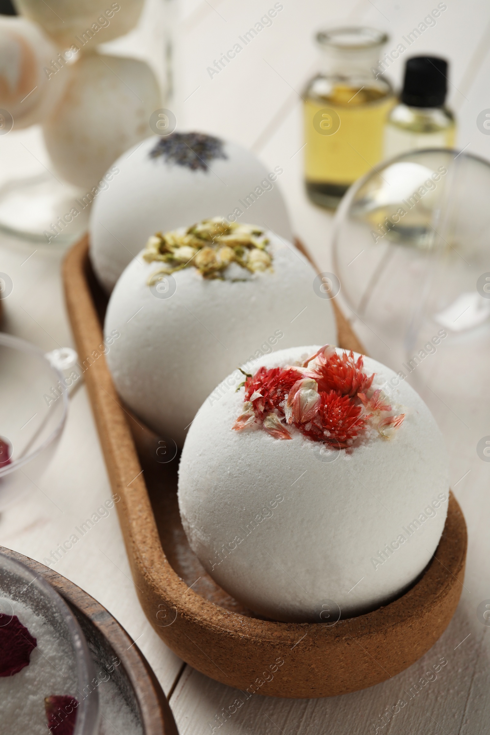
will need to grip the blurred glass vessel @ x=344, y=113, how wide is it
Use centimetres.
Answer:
3.8
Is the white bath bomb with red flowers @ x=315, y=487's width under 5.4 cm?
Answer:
no
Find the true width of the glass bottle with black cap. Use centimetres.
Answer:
2.6
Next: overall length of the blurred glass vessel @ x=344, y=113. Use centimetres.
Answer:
8.4
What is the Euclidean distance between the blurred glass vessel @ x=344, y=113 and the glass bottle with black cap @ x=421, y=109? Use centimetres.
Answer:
3.8
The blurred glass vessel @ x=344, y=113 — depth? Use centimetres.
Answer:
50.2
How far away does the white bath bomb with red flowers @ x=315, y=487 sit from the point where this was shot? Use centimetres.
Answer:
28.2
